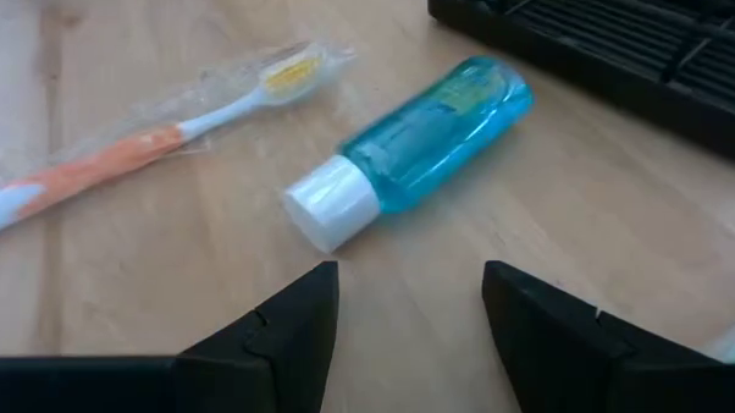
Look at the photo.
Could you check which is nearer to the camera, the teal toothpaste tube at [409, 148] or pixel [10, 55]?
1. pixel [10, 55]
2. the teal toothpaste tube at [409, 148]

2.

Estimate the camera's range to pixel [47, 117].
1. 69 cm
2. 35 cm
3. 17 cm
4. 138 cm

3.

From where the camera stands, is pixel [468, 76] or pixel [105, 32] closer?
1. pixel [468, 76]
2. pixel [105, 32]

1.

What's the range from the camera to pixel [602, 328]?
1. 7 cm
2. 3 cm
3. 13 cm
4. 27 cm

1.

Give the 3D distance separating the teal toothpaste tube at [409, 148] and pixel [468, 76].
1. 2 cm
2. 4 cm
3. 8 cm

2.

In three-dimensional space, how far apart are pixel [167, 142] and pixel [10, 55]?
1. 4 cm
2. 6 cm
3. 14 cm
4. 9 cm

3.

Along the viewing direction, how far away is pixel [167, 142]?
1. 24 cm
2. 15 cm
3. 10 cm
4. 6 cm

2.

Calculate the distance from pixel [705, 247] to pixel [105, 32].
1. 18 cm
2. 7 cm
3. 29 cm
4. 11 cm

3.

